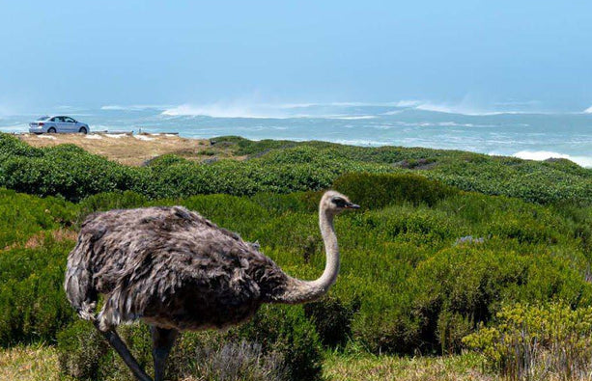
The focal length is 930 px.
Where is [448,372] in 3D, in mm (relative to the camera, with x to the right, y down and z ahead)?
(1642, 1960, 9961)

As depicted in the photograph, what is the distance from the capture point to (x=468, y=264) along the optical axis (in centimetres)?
1172

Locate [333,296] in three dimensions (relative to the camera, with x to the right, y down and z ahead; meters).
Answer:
(0.48, 1.33, 11.63)

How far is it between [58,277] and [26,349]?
1.20m

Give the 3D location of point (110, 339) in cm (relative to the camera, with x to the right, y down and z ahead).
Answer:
(-143, 115, 728)

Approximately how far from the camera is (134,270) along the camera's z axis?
22.6 ft

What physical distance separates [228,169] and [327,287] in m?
23.2

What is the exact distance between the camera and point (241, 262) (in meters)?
7.09

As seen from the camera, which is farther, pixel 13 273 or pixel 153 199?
pixel 153 199

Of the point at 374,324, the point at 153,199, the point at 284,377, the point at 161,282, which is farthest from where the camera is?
the point at 153,199

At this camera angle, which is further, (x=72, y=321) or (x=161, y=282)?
(x=72, y=321)

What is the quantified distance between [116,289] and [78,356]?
308 centimetres

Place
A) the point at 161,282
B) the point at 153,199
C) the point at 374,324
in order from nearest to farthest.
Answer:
1. the point at 161,282
2. the point at 374,324
3. the point at 153,199

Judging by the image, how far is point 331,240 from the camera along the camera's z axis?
730 cm

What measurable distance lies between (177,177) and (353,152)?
27614 mm

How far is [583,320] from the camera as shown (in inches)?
389

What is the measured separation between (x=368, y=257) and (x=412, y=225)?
3.59 metres

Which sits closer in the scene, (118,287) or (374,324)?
(118,287)

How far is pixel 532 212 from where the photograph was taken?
64.0 feet

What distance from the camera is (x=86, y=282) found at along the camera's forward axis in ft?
24.2

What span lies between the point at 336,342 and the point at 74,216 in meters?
8.41

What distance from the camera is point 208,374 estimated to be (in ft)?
30.3

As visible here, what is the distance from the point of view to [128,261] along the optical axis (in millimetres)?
6950
